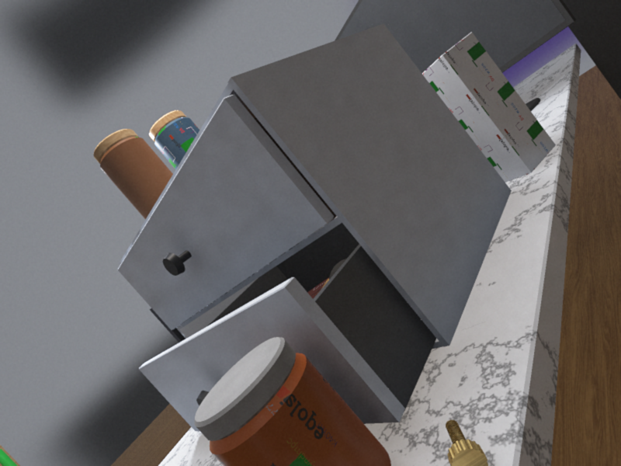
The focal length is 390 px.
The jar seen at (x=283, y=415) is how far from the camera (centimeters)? It's roughly 21.5 centimetres from the lens.
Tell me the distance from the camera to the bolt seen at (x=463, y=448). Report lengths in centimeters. That's 20.5 centimetres.
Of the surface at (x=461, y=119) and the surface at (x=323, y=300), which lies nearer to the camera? Should be the surface at (x=323, y=300).
